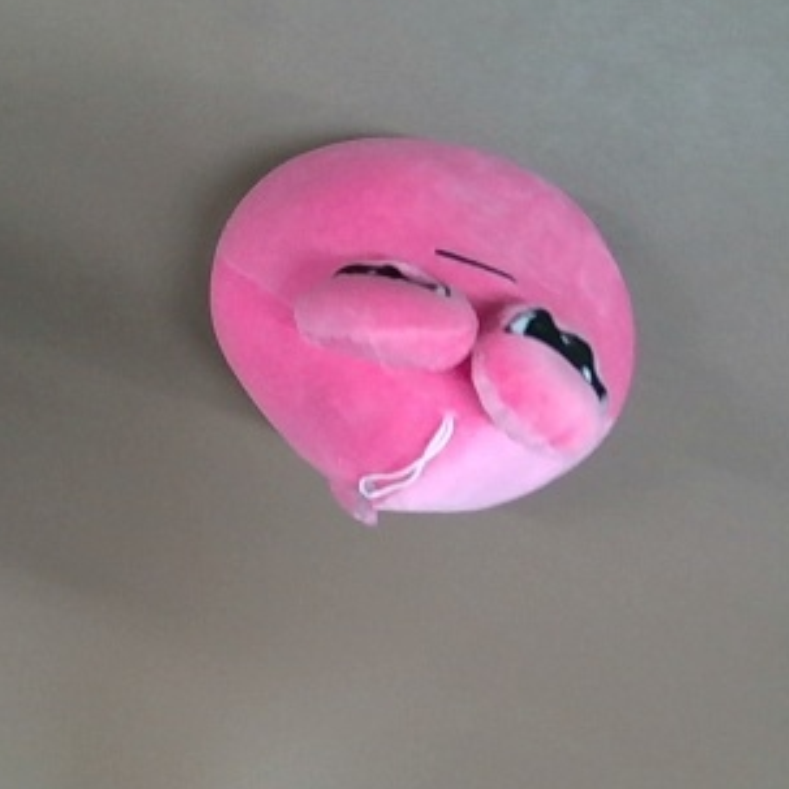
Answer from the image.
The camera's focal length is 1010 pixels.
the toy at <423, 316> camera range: 0.324 m.
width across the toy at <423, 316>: 0.161 m.
